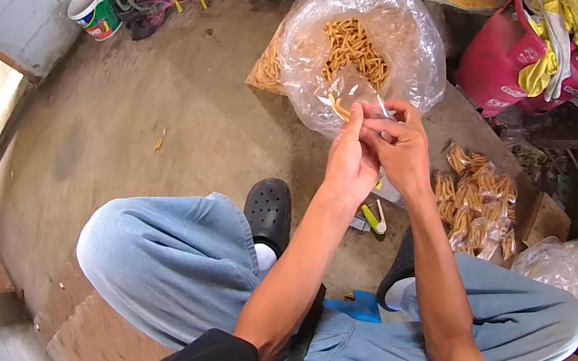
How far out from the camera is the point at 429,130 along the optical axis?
2.424ft

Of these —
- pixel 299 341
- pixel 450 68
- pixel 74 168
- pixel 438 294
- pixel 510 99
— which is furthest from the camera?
pixel 74 168

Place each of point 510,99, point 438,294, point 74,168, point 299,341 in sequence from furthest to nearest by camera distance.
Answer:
point 74,168, point 510,99, point 299,341, point 438,294

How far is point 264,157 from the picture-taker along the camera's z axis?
2.556ft

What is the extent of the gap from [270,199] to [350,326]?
0.349 m

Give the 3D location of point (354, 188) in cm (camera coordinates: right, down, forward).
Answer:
(8.3, 1.0, 36.2)

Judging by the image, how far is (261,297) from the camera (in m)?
0.354

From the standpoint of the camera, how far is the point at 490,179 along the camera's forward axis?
656 mm

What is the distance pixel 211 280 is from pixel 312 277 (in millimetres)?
132

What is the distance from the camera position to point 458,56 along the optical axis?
69.4 cm

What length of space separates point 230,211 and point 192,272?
21.5 cm

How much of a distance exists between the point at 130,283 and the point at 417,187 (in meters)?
0.366

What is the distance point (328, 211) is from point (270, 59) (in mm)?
474

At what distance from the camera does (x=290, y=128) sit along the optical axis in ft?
2.557

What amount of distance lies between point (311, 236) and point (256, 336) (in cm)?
15.3

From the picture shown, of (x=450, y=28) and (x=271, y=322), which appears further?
(x=450, y=28)

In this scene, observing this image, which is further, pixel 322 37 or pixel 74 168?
pixel 74 168

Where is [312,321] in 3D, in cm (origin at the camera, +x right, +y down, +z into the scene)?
(3.7, 23.9, 44.6)

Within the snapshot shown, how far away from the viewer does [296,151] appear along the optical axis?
2.538ft

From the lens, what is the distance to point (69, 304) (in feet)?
2.444

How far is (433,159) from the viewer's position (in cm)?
73.9

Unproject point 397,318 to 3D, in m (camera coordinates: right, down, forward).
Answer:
(0.287, 0.380, 0.682)

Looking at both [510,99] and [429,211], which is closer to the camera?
[429,211]
